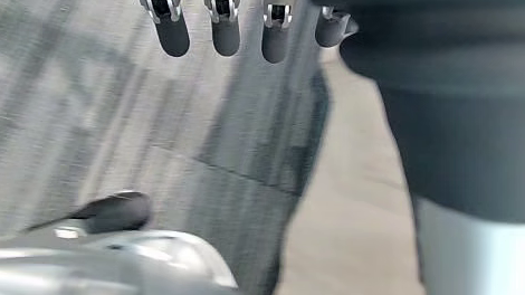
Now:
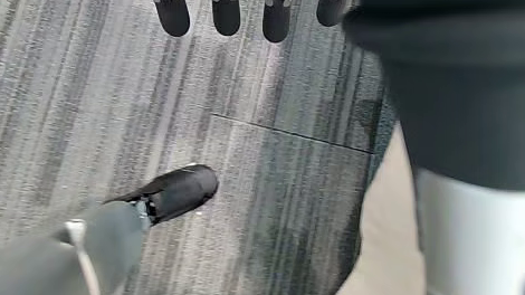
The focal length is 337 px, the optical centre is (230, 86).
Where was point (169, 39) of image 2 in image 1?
[120, 68]
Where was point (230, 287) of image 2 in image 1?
out of view
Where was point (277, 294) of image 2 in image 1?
out of view
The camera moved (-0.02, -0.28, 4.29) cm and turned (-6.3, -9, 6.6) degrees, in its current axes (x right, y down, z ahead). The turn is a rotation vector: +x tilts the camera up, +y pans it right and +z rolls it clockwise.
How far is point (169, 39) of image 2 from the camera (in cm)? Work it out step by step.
Match in image 1: (120, 68)
Lens distortion: small
With the camera's turn undone = (120, 68) rotated by (6.3, 9, -6.6) degrees = (172, 41)
Parallax in x = 172 − 169 = 3 px, too small to triangulate
Depth by eye ≈ 55.1 cm
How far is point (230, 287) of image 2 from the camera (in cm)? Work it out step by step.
Match in image 1: out of view, so can't triangulate
Depth by eye ≈ 56.1 cm
